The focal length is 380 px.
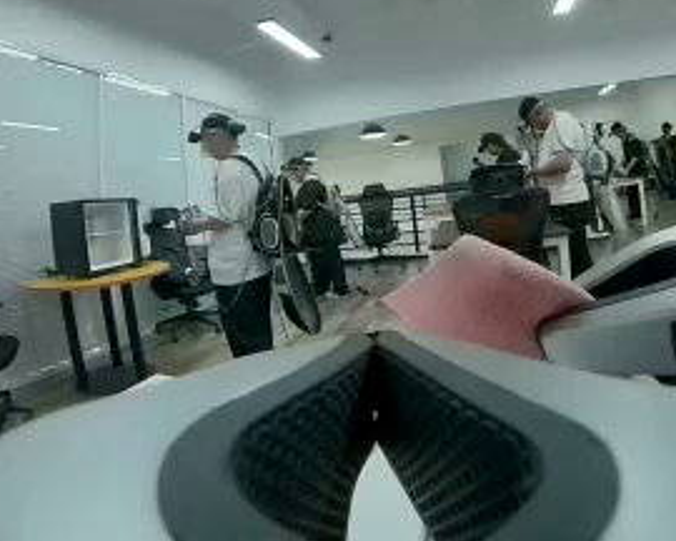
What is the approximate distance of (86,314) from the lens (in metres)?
2.807

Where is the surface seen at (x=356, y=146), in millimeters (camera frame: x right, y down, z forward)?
(272, -1827, 5393)

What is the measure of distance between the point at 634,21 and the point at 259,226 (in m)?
5.827

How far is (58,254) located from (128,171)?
4.051 feet

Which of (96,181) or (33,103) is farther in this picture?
(96,181)

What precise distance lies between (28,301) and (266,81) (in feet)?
14.969

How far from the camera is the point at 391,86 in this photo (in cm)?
488.2

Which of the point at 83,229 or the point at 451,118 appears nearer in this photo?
the point at 83,229

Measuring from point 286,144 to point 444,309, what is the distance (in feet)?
19.169

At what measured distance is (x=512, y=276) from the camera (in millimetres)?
181

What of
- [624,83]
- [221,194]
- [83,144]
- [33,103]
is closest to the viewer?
[221,194]

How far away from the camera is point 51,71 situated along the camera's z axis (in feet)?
7.483

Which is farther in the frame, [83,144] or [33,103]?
[83,144]

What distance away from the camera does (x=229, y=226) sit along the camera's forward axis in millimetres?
1971

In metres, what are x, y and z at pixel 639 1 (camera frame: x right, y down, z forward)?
(4.416, -3.555, 3.501)

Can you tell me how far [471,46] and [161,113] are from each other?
417.4 cm

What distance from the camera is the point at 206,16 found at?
3762mm

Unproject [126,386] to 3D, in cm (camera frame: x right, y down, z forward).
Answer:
(-137.5, 82.4, 242.7)

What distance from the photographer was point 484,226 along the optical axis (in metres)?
1.948

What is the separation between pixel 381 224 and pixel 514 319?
5.076m

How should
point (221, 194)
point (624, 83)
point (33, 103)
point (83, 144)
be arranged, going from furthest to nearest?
1. point (624, 83)
2. point (83, 144)
3. point (33, 103)
4. point (221, 194)

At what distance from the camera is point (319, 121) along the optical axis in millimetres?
5266

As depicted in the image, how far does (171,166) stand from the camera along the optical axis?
3667 millimetres
